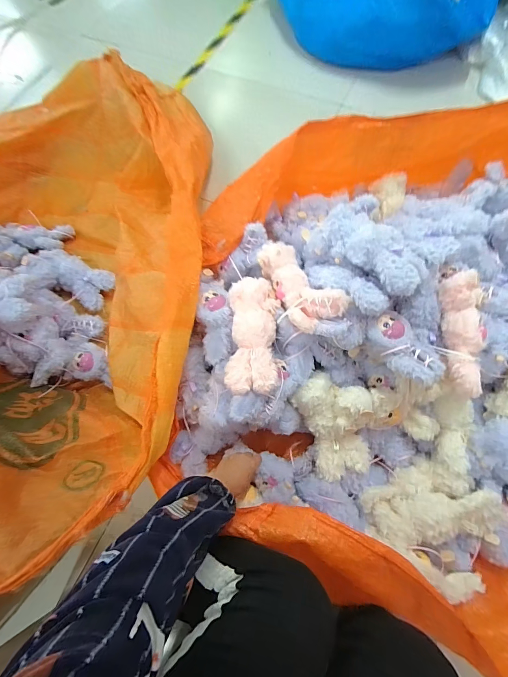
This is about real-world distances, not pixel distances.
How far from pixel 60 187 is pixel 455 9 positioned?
1.41m

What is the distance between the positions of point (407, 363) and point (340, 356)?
144mm

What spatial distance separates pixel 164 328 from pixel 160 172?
1.942 feet

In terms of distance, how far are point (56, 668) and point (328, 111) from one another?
147.9 centimetres

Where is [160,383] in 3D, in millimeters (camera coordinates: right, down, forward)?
(-163, 78, 532)

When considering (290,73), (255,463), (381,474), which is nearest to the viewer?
(255,463)

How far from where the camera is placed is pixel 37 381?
0.74 metres

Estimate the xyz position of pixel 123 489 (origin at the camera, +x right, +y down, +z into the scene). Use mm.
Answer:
(-200, 233, 469)

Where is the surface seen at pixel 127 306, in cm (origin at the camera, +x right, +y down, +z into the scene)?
(-29.4, -7.5, 70.8)

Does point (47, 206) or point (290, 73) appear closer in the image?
point (47, 206)

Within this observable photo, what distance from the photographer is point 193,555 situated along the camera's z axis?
0.37m

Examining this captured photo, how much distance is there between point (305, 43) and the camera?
1206 millimetres

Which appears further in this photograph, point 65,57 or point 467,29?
point 65,57

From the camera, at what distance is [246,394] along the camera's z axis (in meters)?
0.60

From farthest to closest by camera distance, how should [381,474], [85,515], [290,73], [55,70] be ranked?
[55,70], [290,73], [381,474], [85,515]

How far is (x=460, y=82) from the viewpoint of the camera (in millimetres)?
1145

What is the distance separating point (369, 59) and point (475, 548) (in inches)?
60.48

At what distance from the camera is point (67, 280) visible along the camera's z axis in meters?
0.85

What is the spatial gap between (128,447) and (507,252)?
3.108 feet

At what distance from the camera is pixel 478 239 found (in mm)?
690

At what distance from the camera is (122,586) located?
0.897 ft

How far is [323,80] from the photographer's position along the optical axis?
1.20 m
